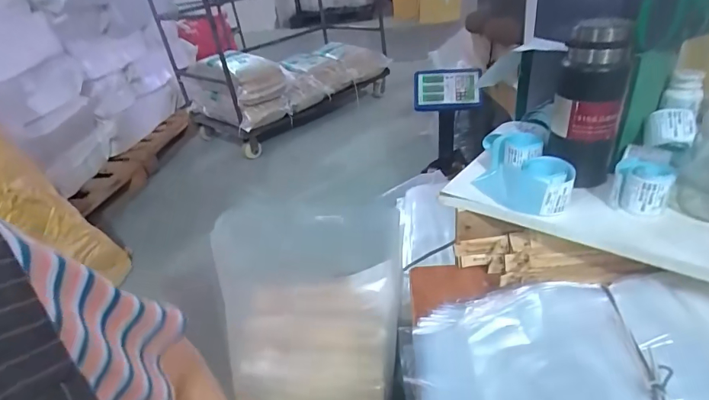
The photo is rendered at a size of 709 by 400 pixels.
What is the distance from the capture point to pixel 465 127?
174.3 cm

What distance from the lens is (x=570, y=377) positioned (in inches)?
16.90

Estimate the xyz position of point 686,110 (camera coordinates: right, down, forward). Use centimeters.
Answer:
(45.9, -12.4, 58.5)

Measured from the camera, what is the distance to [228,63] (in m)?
2.050

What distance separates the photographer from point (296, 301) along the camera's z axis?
675 millimetres

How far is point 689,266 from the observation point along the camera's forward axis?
450mm

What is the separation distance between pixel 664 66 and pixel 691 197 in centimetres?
19.0

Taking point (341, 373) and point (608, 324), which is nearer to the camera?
point (608, 324)

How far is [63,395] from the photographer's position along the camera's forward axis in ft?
0.543

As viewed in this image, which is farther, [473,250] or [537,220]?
[473,250]

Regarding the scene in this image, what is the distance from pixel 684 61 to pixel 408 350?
56.3 cm

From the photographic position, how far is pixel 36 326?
0.551 ft

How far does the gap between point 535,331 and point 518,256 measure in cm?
12.9

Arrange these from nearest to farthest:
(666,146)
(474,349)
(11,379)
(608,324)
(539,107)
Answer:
(11,379) < (608,324) < (474,349) < (666,146) < (539,107)

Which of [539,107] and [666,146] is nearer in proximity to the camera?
[666,146]

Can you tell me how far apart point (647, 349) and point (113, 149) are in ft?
7.840

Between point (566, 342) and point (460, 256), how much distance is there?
8.34 inches

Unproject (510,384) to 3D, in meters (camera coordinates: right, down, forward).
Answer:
(0.170, 0.201, 0.461)

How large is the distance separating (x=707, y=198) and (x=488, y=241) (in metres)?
0.268

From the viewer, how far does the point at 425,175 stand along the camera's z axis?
121.9 cm

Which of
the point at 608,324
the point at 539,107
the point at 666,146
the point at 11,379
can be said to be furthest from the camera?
the point at 539,107

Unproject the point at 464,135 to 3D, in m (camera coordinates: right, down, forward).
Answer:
(0.464, -0.272, 1.784)

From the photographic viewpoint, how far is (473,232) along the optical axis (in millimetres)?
625
